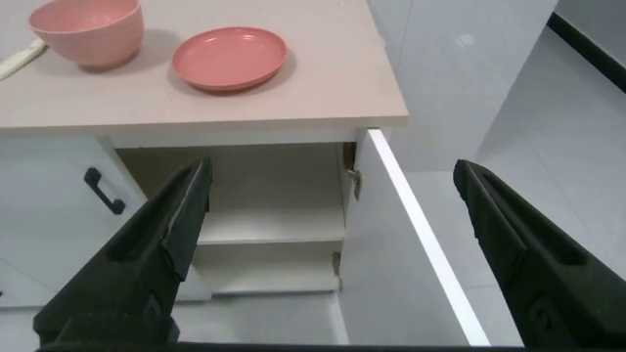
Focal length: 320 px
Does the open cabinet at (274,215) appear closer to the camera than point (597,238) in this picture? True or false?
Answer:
true
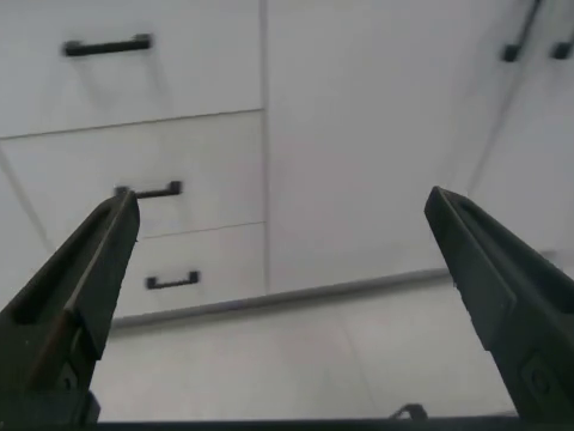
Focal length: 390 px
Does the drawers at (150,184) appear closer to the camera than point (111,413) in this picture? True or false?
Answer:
true
